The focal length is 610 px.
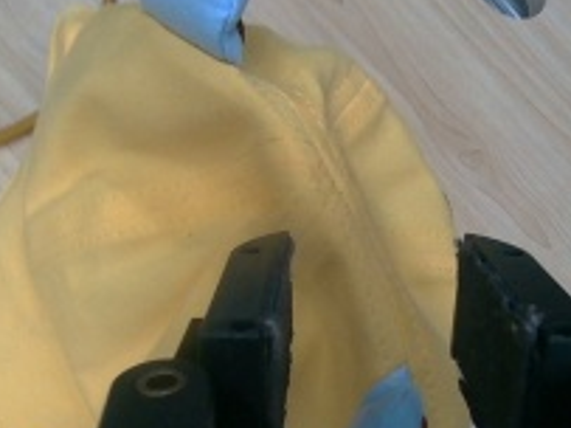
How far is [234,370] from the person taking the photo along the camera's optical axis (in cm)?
7.3

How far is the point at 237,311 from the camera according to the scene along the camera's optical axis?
78 millimetres

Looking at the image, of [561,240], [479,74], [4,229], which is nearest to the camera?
[4,229]

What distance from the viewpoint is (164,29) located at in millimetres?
136

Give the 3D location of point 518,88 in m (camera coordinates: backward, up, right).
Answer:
(-0.336, 0.069, 0.129)

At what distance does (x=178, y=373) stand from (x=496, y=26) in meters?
0.33

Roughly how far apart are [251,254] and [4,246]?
160mm

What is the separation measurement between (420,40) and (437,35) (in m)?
0.01

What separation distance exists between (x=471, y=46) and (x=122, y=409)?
1.046 ft

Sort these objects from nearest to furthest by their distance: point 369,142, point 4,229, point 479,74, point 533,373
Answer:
point 533,373
point 369,142
point 4,229
point 479,74

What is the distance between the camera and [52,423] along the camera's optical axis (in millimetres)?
205

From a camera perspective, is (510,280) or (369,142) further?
(369,142)

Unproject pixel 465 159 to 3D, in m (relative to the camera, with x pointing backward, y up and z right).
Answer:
(-0.310, 0.028, 0.092)

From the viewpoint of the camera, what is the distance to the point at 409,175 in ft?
0.57

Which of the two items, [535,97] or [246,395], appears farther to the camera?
[535,97]

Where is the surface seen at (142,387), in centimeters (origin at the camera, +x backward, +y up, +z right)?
(-6.8, -2.0, -1.6)

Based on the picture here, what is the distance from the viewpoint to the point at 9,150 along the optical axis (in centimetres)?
25.4

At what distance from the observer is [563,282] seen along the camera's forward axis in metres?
0.30

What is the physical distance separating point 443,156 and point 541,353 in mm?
246

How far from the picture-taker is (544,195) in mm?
315

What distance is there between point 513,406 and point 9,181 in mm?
221

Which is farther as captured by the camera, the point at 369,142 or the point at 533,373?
the point at 369,142

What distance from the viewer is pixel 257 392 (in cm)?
7.4
